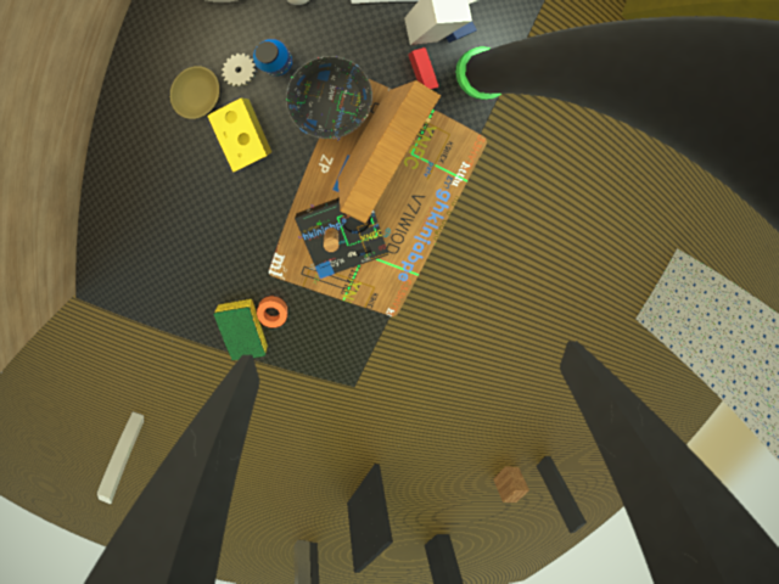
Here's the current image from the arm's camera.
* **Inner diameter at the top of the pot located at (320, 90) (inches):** 4.5
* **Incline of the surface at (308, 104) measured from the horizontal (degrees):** 0
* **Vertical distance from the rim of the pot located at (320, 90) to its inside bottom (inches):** 3.4
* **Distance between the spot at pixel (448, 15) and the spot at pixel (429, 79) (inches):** 5.7
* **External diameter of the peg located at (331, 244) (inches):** 0.9
